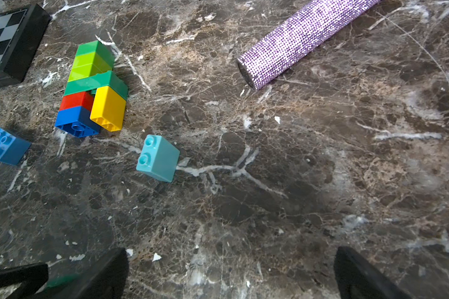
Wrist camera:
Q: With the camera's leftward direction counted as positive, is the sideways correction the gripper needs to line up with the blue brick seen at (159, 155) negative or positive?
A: positive
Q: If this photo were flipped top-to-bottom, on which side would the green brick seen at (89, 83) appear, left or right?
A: left
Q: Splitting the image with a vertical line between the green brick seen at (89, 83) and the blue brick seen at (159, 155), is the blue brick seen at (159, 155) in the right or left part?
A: right
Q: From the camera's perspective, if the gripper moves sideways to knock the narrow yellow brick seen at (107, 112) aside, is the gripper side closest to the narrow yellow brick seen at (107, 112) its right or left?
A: left
